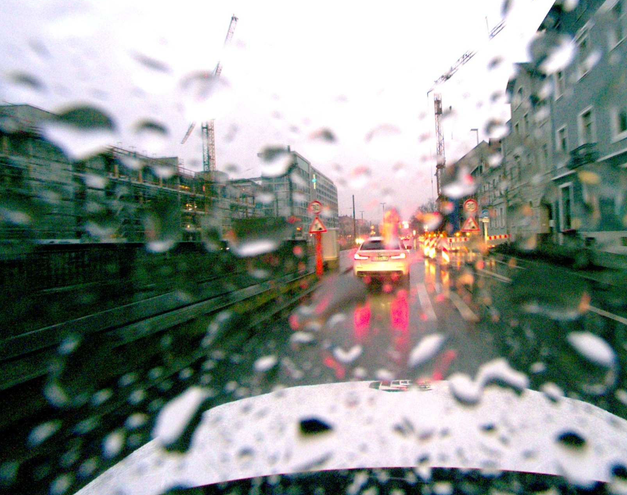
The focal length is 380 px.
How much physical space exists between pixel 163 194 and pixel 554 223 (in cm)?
7607

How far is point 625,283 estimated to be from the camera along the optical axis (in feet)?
27.9

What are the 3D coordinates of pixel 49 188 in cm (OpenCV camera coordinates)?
(-3128, -726, 5465)

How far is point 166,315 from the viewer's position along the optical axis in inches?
207

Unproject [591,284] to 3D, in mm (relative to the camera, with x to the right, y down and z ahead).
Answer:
(8414, 1132, 10045)

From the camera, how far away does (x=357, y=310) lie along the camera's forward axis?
11111 mm

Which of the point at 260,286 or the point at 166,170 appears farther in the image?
the point at 166,170

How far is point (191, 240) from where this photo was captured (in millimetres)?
5957

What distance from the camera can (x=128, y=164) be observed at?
70779mm

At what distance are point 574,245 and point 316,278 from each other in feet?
54.7

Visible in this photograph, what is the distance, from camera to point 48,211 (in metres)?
56.8

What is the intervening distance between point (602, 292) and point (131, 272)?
9673mm

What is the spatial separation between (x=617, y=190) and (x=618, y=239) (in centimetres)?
233

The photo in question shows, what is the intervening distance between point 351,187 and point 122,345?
12631 millimetres

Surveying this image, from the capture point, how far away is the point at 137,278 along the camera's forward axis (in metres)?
4.92

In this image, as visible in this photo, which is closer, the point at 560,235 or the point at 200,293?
the point at 200,293

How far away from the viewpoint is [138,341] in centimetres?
458

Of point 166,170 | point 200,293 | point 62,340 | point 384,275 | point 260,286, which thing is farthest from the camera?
point 166,170

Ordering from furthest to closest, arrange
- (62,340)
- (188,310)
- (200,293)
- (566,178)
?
(566,178)
(200,293)
(188,310)
(62,340)

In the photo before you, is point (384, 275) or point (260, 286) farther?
point (384, 275)

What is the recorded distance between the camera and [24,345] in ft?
11.9

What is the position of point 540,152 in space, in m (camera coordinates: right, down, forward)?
(17.21, -7.15, 25.72)

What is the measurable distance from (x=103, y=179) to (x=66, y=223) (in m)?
9.27
